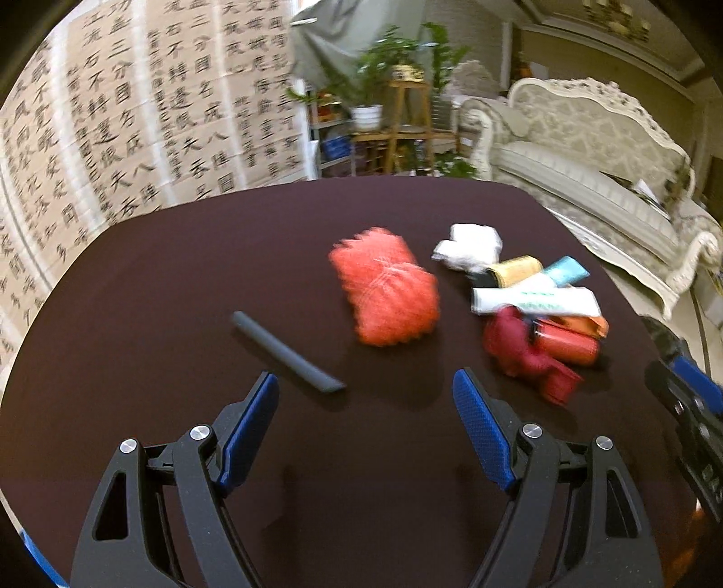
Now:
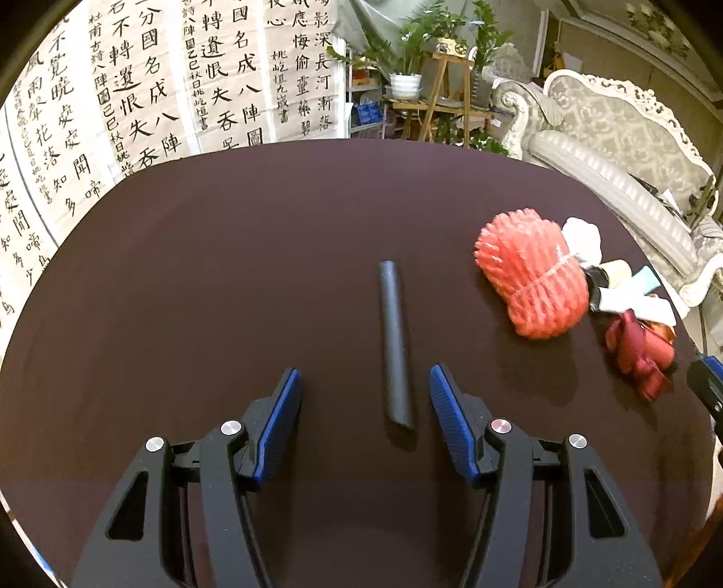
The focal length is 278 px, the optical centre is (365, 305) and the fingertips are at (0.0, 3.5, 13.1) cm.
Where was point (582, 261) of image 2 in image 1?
[473, 264]
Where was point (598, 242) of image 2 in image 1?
[494, 243]
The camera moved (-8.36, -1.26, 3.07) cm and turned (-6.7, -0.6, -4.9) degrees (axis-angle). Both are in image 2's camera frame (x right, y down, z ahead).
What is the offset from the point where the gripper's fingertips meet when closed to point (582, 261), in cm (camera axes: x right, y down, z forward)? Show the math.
In image 1: (473, 264)
Lens distortion: too large to triangulate
Estimated depth: about 16.6 cm
Right of the camera: about 16.9 cm
Down from the camera: about -3.5 cm
Offset = (right, down, depth) - fingertips = (16.9, -3.5, 16.6) - (0.0, 3.5, 13.1) = (16.9, -7.0, 3.5) cm
Would the fingertips close on that exact spot? no
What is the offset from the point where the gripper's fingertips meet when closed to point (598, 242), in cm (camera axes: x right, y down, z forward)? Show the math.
In image 1: (494, 243)
Lens distortion: too large to triangulate
Estimated depth: about 16.5 cm
Right of the camera: about 19.2 cm
Down from the camera: about -5.2 cm
Offset = (right, down, depth) - fingertips = (19.2, -5.2, 16.5) - (0.0, 3.5, 13.1) = (19.2, -8.7, 3.4) cm
Would the fingertips close on that exact spot? no
